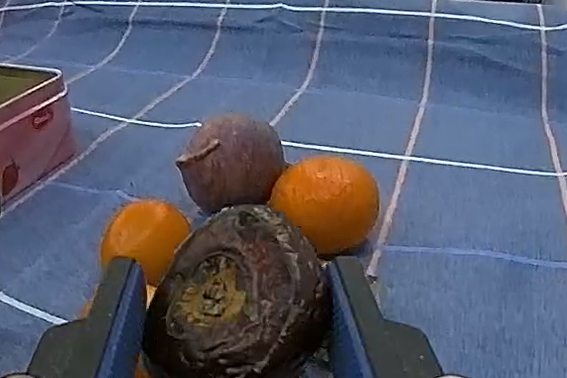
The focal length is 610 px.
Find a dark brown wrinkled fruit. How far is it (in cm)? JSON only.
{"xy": [240, 308], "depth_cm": 10.5}
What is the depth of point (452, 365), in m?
0.184
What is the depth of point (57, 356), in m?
0.088
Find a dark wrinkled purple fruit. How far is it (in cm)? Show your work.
Position in the image: (229, 165)
Opposite edges: (179, 169), (283, 152)
Apparent size = sqrt((283 - 179)^2 + (169 - 152)^2) = 105 px
Actual size ≈ 4.7 cm
Distance from the camera = focal length * actual size / apparent size = 610 * 4.7 / 105 = 27.3 cm
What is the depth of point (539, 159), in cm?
32.4
